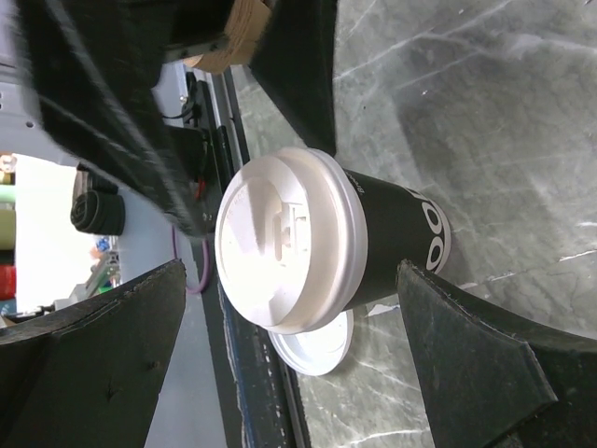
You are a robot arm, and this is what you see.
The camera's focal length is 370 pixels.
Query: Which of the two, the point at 194,399 or the point at 451,197, is further from the camera? Answer in a sentence.
Result: Of the two, the point at 194,399 and the point at 451,197, the farther is the point at 194,399.
Query: What's the z-distance of the point at 87,75 from the camera? Round it. Answer in a sentence.
Result: The camera sees the point at 87,75 at a depth of 13 cm.
Query: From where the camera is, is the point at 512,340 the more distant one compared to the point at 53,261?
Result: No
Query: Measure the straight-line distance from the point at 194,399 to the point at 451,197. Round it. Answer in a sentence.
Result: The estimated distance from the point at 451,197 to the point at 194,399 is 44 cm.
Query: From the point at 46,272, how far is the point at 512,340? Round it. Answer in a sentence.
Result: Measured in 3D, the distance from the point at 46,272 to the point at 512,340 is 242 cm.
Query: When you look at this photo, can you tell me which of the two, the point at 423,214 or the point at 46,272, is positioned farther away from the camera that took it? Answer in a sentence.
Result: For the point at 423,214 versus the point at 46,272, the deeper object is the point at 46,272.
